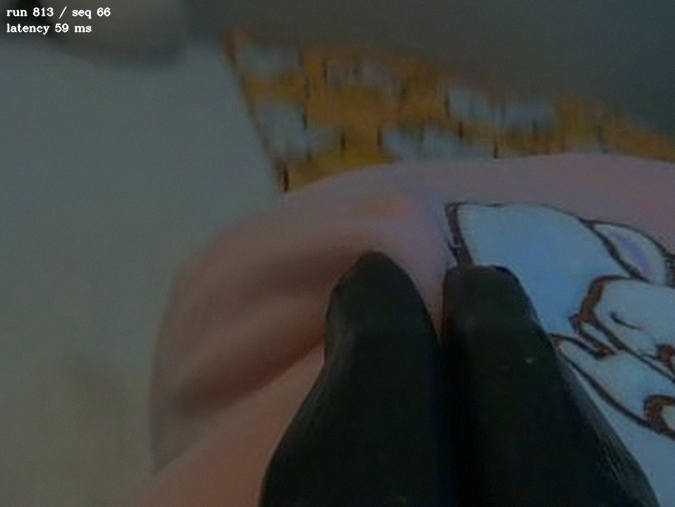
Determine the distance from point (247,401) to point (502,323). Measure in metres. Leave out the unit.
0.049

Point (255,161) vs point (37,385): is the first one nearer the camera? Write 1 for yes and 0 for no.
0

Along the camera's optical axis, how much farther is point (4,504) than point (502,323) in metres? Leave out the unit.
0.281

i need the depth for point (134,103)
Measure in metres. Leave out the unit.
0.875

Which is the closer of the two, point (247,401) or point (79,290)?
point (247,401)

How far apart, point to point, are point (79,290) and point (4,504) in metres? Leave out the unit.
0.196

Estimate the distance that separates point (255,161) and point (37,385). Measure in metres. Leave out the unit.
0.410

